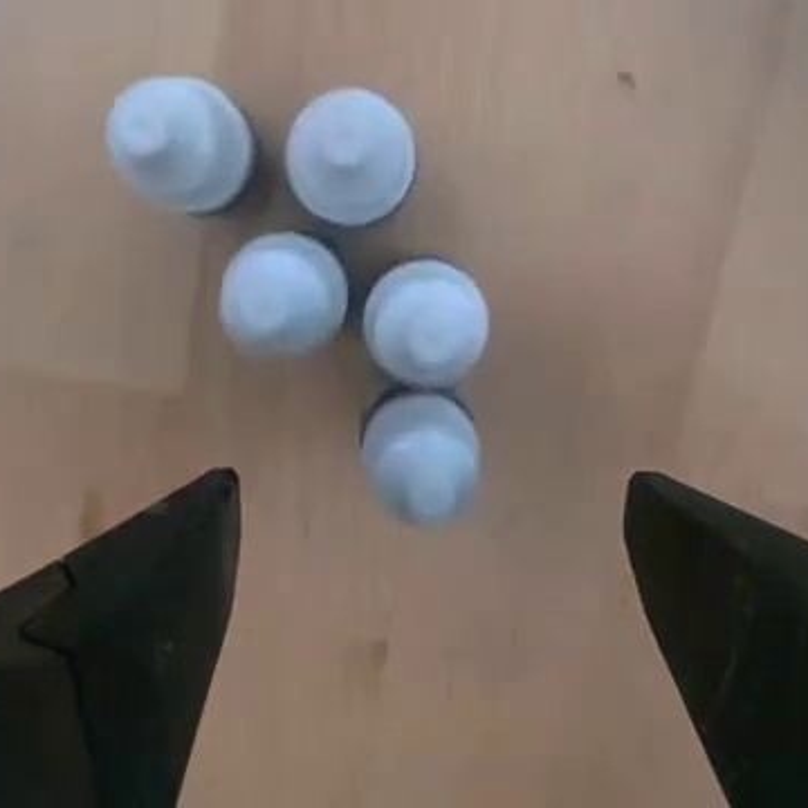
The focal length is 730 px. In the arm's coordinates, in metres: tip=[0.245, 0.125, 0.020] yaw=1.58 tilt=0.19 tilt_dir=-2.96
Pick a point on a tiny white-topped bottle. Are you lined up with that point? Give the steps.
Tiny white-topped bottle: at (178, 131)
Spot straight below the gripper: (427, 475)
Gap right in the picture ≈ -0.032 m
Gap up in the picture ≈ 0.055 m
Picture right, in the arm's axes = (cos(yaw), sin(yaw)) = (cos(1.58), sin(1.58)) = (-0.009, 1.000)
Picture up, in the arm's axes = (-sin(yaw), cos(yaw)) = (-1.000, -0.009)
Move = gap right * picture right + gap up * picture up = -0.032 * (-0.009, 1.000) + 0.055 * (-1.000, -0.009) = (-0.055, -0.032) m
New position = tip + move = (0.245, 0.125) + (-0.055, -0.032) = (0.190, 0.093) m
Distance to move = sqrt((-0.055)^2 + (-0.032)^2) = 0.064 m
Lined up (within 0.02 m)? 0.064 >= 0.02, so no
